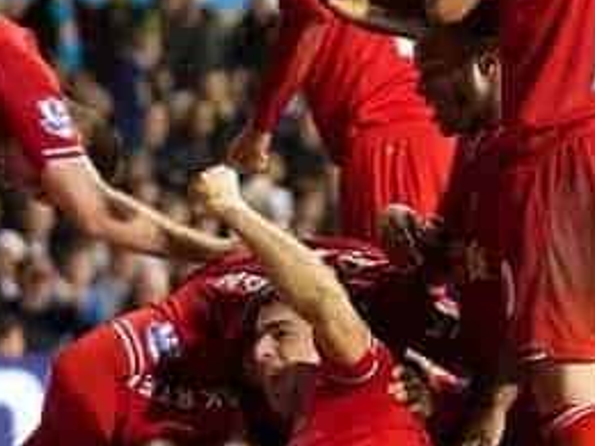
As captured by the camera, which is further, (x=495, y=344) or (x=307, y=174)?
(x=307, y=174)

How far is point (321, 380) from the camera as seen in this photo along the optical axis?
7717 millimetres

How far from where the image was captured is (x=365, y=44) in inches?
408

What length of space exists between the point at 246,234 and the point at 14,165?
1.83m

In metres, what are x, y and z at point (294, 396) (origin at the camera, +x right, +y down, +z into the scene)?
(-0.01, 0.47, 7.96)

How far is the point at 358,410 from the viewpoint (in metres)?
7.64

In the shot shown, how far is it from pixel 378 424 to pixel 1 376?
31.7 ft

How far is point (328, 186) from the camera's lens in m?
21.4

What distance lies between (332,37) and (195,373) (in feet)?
6.77

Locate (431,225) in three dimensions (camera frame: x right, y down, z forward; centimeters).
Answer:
(39, 1, 863)

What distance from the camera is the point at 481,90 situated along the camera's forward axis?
8811 millimetres

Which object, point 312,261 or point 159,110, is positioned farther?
point 159,110

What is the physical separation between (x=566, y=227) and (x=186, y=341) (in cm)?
137

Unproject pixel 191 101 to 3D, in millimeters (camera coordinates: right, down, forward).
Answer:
(-755, -860, 21112)

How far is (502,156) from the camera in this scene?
8204 millimetres

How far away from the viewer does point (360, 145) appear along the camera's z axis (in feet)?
33.9

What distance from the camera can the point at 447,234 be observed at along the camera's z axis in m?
8.55

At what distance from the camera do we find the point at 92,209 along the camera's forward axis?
8.82 metres

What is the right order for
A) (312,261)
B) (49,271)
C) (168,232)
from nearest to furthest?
(312,261) → (168,232) → (49,271)

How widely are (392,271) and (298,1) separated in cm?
179

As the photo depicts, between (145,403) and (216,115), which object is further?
(216,115)

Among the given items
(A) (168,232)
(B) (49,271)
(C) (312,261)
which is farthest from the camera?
(B) (49,271)

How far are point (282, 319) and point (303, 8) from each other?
2362mm
